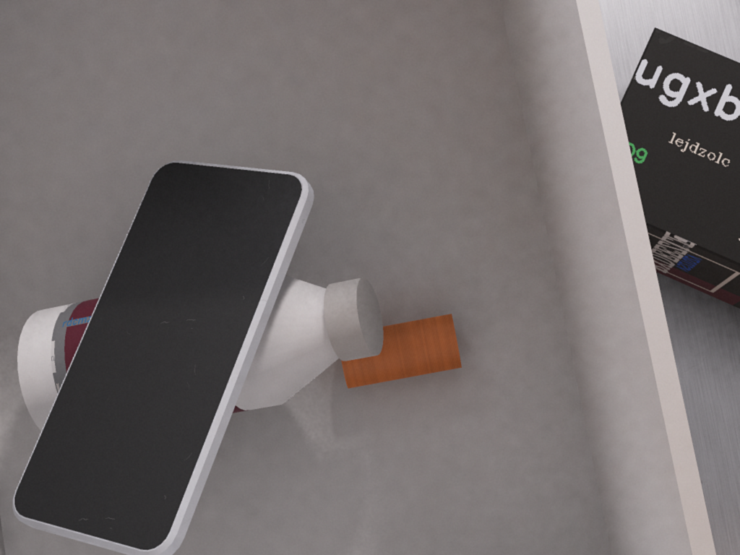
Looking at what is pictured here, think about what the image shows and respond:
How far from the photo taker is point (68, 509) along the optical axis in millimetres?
490

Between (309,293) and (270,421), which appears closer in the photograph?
(309,293)

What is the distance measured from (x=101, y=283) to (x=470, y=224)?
0.160 m

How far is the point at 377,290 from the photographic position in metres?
0.587

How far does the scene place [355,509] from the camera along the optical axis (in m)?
0.574

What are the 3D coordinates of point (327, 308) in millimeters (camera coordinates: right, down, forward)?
(-16, 12, 515)

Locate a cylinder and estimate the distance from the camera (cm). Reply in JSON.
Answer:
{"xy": [407, 353], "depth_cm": 56.0}

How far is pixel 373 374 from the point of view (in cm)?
56.3

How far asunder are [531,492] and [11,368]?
0.226 meters

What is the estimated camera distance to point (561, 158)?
0.481 metres

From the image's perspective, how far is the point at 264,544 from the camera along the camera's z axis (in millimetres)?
575

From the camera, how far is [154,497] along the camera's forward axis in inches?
18.84

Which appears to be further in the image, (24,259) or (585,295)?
(24,259)

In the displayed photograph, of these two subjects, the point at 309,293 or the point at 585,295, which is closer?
the point at 585,295

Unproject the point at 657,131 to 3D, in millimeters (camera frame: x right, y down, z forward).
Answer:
(106, -54, 512)

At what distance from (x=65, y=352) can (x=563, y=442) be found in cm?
20.5

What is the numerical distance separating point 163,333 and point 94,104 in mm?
143

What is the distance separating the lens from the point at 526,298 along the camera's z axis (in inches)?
22.91
